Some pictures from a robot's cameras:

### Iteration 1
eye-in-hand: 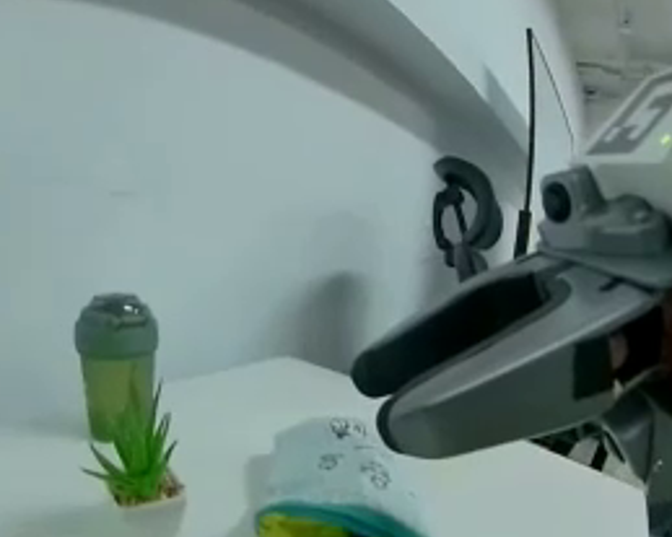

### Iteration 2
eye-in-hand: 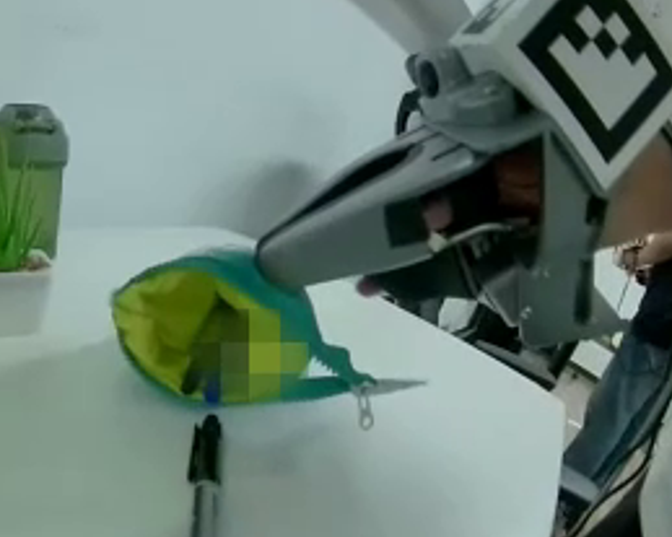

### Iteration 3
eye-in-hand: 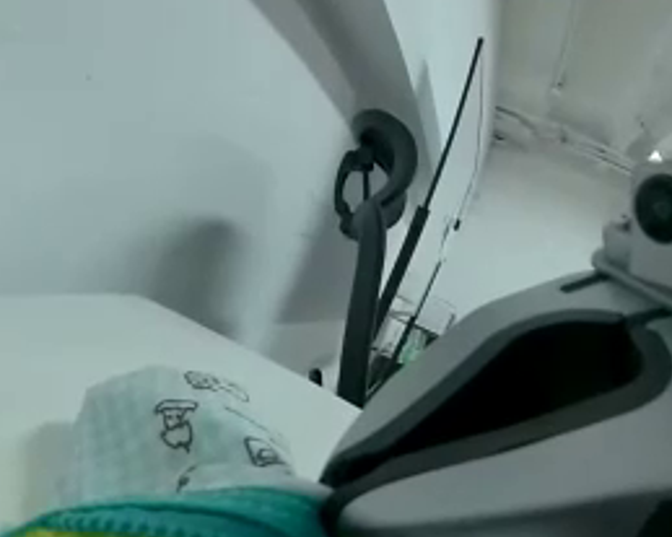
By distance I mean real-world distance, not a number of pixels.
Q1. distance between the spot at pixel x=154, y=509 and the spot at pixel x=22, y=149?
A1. 19.9 inches

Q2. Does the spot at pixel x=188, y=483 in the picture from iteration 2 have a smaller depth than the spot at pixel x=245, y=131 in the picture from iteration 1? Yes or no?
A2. yes

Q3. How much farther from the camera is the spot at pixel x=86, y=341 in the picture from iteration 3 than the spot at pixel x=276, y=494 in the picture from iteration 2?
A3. 6.0 inches

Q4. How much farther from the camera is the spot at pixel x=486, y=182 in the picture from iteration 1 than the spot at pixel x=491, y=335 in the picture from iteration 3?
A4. 24.6 inches

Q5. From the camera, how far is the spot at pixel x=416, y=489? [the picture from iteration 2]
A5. 7.8 inches

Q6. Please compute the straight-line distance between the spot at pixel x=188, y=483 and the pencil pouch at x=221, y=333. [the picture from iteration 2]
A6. 3.2 inches

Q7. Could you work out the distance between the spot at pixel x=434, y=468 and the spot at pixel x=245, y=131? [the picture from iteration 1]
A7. 24.5 inches

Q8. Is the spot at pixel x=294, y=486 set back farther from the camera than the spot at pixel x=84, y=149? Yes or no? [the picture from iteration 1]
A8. no

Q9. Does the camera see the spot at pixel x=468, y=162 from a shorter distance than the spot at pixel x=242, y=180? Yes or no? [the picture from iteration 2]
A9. yes

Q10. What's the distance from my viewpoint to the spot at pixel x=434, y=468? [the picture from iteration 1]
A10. 15.4 inches

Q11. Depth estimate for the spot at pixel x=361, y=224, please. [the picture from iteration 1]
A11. 41.9 inches

